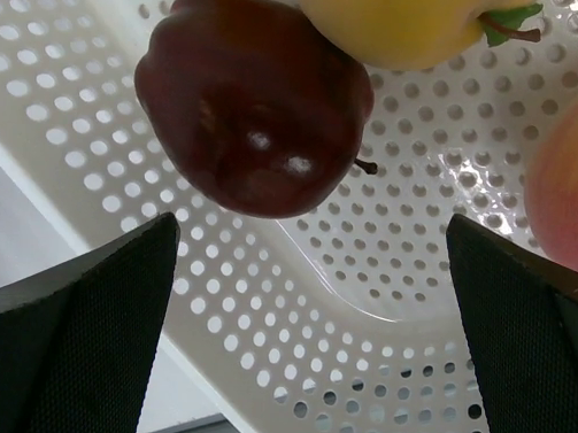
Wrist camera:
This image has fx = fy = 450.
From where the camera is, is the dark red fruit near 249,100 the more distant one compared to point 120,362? Yes.
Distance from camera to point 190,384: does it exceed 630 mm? No.
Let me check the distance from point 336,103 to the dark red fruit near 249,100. 28 mm.
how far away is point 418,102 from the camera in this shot 205 mm.
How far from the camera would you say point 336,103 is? 145 mm.
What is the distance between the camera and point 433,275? 245 mm.
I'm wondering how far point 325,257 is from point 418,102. 108 mm.
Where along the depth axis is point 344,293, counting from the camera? 277 mm.
